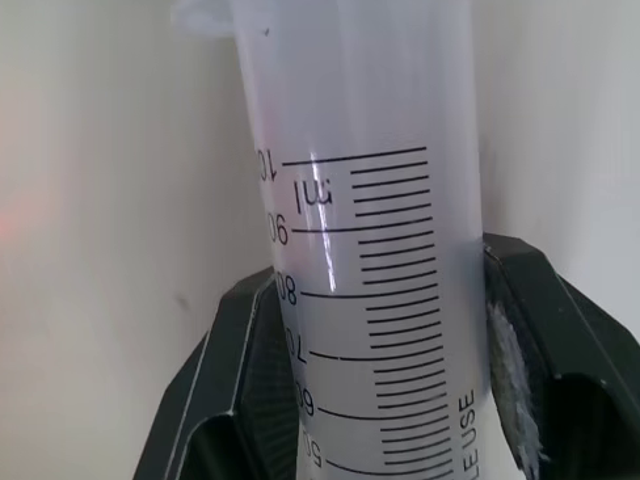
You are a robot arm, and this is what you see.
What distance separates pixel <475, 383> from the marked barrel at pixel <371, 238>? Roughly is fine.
Around 3 centimeters, point to point.
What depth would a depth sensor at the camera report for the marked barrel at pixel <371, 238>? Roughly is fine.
Approximately 7 centimeters.
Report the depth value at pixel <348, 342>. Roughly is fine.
Roughly 8 centimeters.
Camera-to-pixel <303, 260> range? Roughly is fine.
About 8 centimeters from the camera.
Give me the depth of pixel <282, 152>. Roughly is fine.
Around 8 centimeters.
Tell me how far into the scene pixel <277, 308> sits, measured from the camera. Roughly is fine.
8 centimeters.
